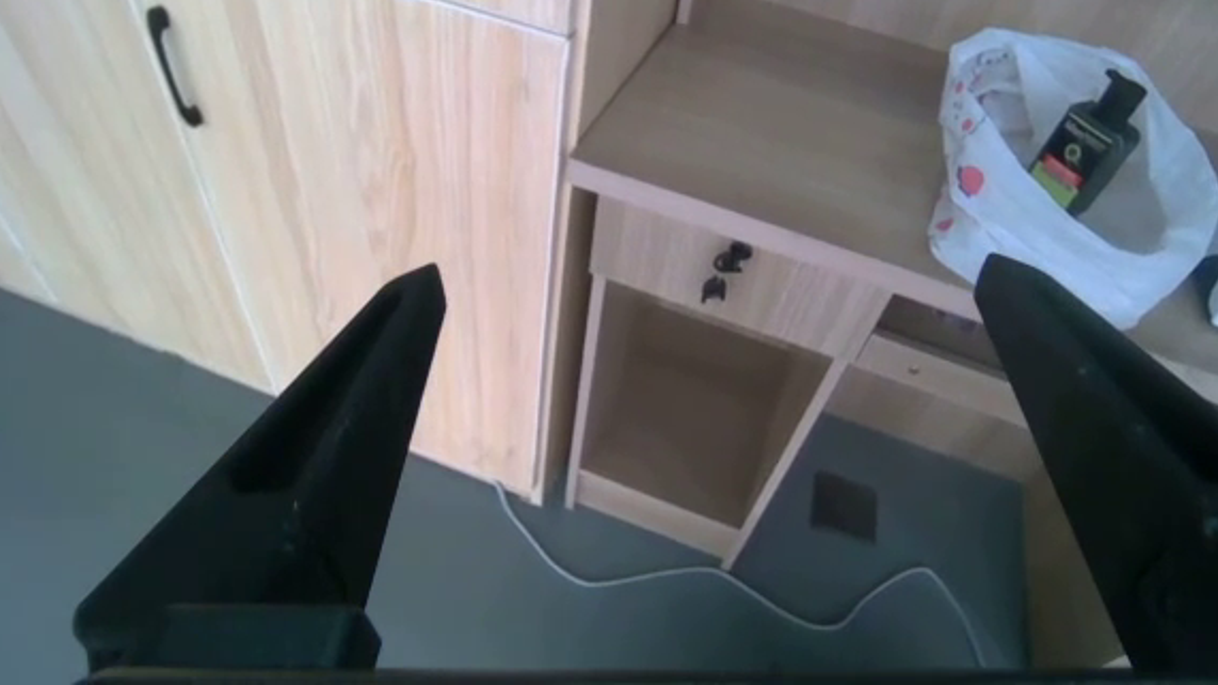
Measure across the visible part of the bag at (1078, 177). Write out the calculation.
True span ≈ 21.1 cm
Edges: (944, 135), (1216, 221)
Span in pixels = √((1216 − 944)² + (221 − 135)²) = 285 px
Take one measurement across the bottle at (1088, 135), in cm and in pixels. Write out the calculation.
True span ≈ 5.6 cm
Edges: (1065, 117), (1120, 161)
Span in pixels = √((1120 − 1065)² + (161 − 117)²) = 70 px
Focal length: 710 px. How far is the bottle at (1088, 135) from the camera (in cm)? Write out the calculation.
Distance = focal length × true span / span in pixels = 710 × 5.6 / 70 = 56.8 cm
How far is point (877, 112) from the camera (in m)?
0.69
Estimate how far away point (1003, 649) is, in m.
0.96
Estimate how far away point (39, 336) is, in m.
1.04
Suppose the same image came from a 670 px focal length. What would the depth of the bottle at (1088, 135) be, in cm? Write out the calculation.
Distance = focal length × true span / span in pixels = 670 × 5.6 / 70 = 53.6 cm
